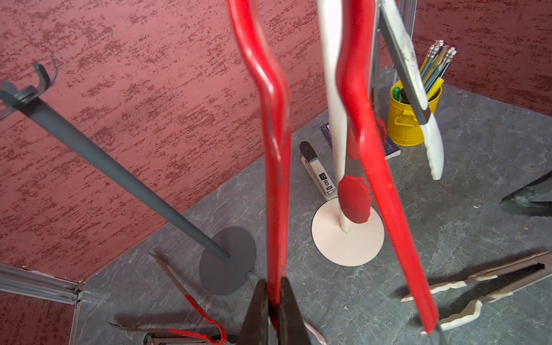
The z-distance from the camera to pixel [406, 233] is 8.3 cm.
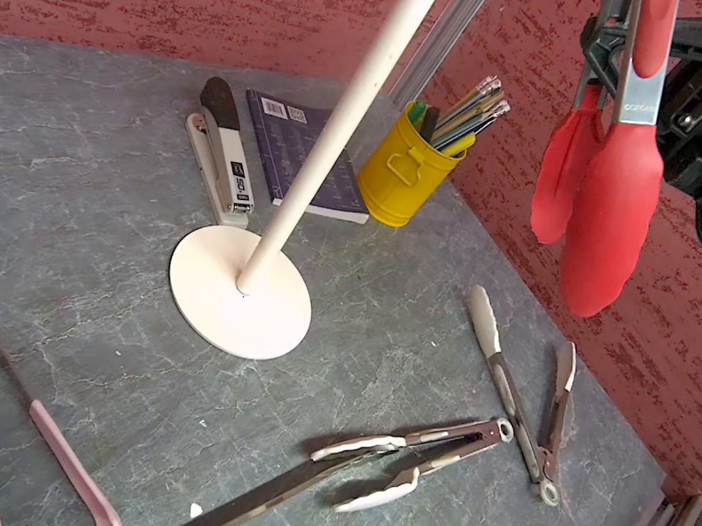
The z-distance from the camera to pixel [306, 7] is 67.6 cm.
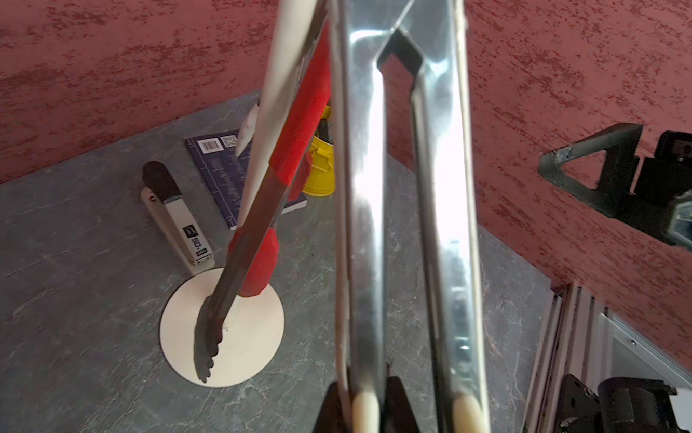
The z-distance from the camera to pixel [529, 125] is 61.8 cm.
